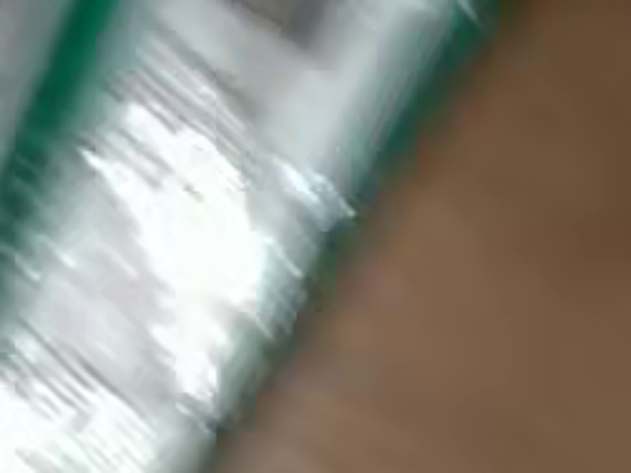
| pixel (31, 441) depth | 0.20 m |
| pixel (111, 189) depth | 0.18 m |
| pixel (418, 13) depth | 0.14 m |
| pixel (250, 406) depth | 0.17 m |
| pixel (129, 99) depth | 0.18 m |
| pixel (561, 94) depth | 0.13 m |
